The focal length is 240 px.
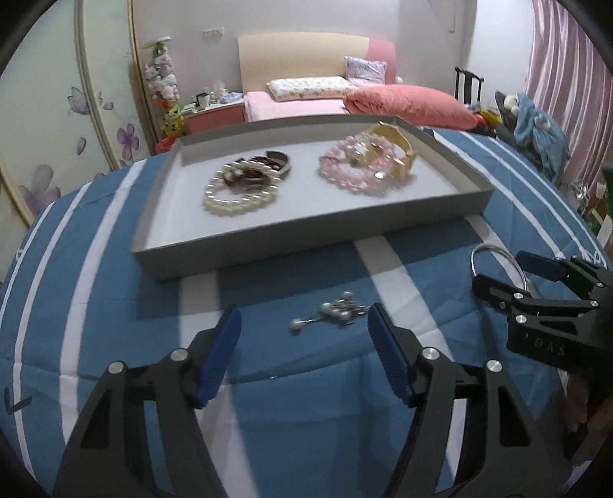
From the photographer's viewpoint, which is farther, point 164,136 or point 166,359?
point 164,136

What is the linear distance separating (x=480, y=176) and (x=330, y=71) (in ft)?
6.932

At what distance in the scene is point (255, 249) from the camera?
0.502ft

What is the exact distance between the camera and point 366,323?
0.134 meters

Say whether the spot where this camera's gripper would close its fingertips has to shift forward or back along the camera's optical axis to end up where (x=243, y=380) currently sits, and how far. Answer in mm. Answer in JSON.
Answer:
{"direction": "back", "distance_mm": 19}

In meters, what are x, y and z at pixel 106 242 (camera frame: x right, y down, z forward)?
(-0.207, -0.008, 0.179)

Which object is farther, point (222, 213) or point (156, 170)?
point (156, 170)

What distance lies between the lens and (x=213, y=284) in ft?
0.499

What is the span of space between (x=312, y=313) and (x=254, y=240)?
58mm

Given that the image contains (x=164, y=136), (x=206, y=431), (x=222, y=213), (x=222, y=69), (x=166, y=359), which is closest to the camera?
(x=166, y=359)

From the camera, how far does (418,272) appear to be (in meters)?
0.158

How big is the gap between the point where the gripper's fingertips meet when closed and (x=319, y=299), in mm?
18

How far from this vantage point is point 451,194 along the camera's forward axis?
0.166 metres

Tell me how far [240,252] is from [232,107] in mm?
1805

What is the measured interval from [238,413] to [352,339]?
3.05 inches

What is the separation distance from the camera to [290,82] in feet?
4.987

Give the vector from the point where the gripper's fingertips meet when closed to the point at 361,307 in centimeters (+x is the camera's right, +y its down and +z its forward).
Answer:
(3.5, 0.1, 1.0)

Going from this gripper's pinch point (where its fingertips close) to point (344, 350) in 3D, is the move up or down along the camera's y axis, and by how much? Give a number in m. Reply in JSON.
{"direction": "down", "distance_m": 0.022}

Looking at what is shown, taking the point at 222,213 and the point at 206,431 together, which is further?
the point at 222,213

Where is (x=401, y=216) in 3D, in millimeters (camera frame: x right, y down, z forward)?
(73, -26, 168)

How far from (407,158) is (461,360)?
0.669 feet

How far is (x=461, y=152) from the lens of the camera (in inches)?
12.44

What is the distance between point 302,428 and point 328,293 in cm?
8.5

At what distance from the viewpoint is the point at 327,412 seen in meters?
0.101

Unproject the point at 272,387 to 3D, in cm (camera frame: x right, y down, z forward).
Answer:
(-1.8, 7.4, 11.0)

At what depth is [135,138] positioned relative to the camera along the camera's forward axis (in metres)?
1.309

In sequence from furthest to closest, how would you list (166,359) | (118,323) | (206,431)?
(118,323)
(206,431)
(166,359)
